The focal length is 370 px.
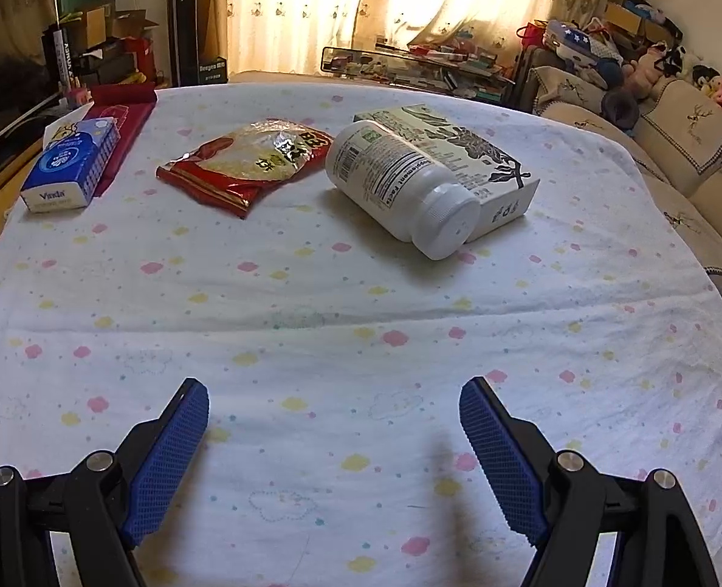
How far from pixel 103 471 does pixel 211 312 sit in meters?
0.100

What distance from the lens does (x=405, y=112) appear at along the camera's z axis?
25.7cm

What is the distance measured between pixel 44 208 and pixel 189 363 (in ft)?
0.550

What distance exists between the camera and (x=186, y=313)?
15.2cm

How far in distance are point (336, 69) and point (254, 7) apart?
30.10 inches

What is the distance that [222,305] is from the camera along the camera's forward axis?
0.159m

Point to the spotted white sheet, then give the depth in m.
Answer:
[333, 315], 0.164 m

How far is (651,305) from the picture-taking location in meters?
0.208

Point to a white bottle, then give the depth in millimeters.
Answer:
(400, 187), 177 millimeters

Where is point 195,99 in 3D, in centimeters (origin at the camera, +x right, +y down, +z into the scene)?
(-13.8, -16.6, 26.7)

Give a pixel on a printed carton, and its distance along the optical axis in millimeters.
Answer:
[485,157], 226 millimeters

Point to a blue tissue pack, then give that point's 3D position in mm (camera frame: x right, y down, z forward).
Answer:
(69, 169), at (-181, -79, 174)

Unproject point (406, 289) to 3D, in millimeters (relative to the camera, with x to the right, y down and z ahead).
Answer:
(22, -2, 181)

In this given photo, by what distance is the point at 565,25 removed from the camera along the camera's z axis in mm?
1574

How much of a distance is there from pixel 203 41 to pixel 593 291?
102.62 inches

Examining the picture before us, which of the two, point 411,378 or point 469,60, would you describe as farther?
point 469,60

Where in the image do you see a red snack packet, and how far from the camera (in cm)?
[248, 163], 21.1 cm

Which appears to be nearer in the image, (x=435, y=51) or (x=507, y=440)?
(x=507, y=440)

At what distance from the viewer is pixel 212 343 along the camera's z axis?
0.476 feet

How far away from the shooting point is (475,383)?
0.113 metres

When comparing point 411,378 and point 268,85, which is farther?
point 268,85

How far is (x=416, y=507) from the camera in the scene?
0.115 m
